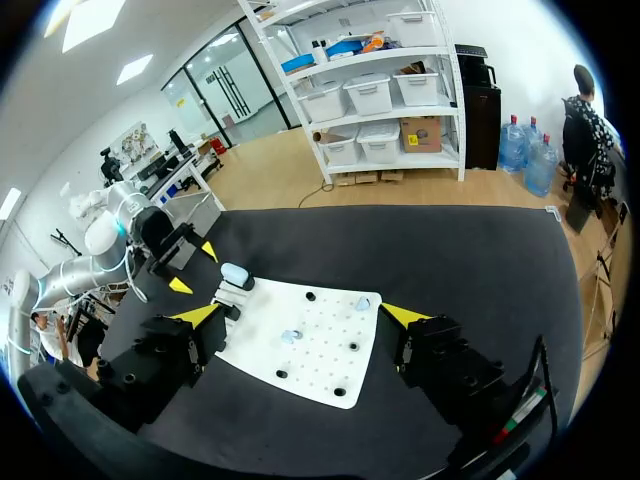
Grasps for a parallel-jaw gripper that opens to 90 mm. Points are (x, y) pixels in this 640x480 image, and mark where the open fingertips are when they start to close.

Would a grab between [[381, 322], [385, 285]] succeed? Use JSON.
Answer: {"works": false, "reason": "misses"}

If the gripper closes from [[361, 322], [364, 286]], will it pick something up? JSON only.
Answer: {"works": true}

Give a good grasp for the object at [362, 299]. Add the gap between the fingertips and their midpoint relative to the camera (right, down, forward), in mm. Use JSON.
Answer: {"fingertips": [[363, 293], [363, 315]], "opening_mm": 33, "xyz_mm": [74, 93, 261]}

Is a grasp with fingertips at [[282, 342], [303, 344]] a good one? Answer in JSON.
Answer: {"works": true}

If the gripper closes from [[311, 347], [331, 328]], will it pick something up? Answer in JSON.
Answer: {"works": false, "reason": "misses"}

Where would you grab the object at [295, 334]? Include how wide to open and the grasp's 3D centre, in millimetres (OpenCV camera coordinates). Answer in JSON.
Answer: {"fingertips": [[284, 323], [302, 359]], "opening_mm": 62, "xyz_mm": [-20, 144, 257]}

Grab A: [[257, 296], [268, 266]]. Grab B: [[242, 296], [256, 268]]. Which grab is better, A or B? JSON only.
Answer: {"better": "B", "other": "misses"}

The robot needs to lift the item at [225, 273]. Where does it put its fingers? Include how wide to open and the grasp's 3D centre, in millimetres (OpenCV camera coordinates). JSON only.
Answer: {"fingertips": [[235, 292], [246, 268]], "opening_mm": 48, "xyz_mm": [-114, 79, 344]}

